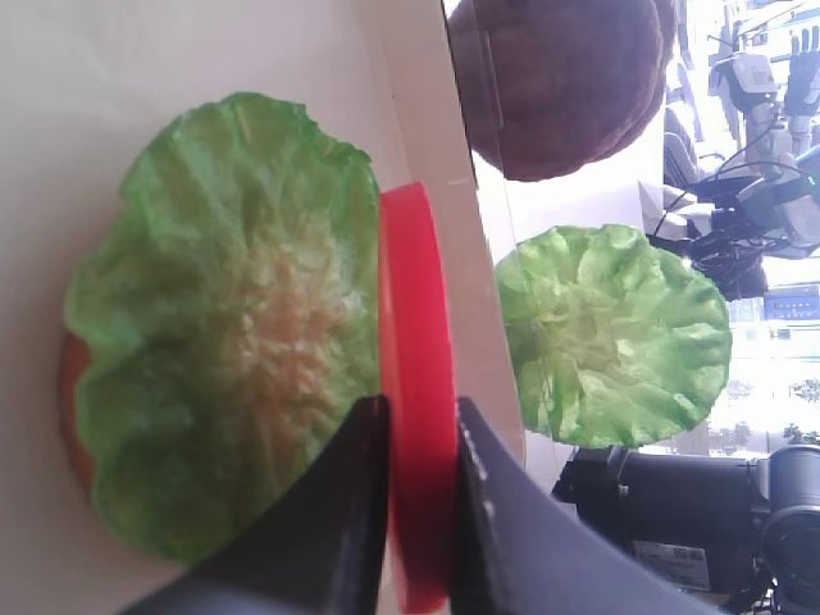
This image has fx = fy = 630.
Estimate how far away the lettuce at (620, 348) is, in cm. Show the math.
Actual span ≈ 11.2 cm
Edges: (600, 228), (637, 444)
Span in the image = √((637 - 600)² + (444 - 228)²) = 219 px
Depth = focal length × actual span / span in the image = 630 × 11.2 / 219 = 32.2 cm
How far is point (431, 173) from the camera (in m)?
0.250
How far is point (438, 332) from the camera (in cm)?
8.9
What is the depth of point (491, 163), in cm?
26.7
